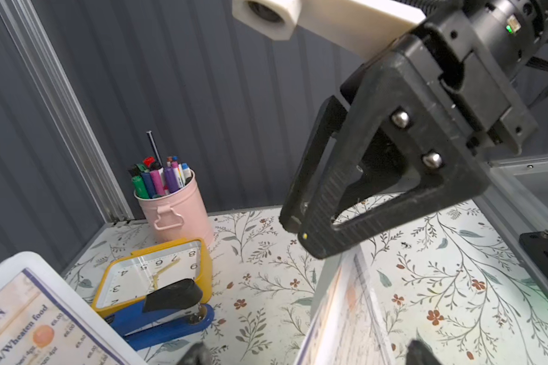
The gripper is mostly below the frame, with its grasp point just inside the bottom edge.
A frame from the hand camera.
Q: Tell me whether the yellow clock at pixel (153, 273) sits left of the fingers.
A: Yes.
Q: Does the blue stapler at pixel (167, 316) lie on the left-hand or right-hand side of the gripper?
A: Left.
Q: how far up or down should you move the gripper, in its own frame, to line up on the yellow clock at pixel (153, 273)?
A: 9.2 in down.
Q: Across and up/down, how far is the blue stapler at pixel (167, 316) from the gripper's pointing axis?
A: 6.7 in to the left; 9.2 in down.
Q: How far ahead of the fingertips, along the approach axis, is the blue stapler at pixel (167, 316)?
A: ~8.5 in.
